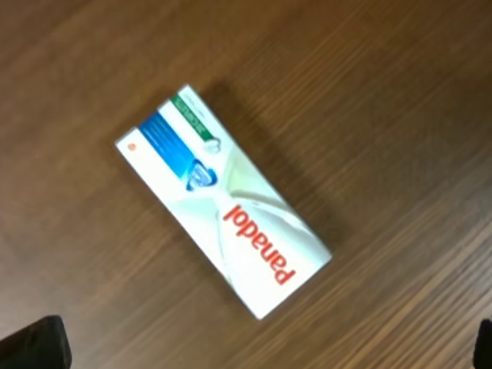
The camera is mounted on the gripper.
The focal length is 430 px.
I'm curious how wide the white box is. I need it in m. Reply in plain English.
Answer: I'd say 0.05 meters.
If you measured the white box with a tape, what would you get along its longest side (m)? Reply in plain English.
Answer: It's about 0.12 meters long.
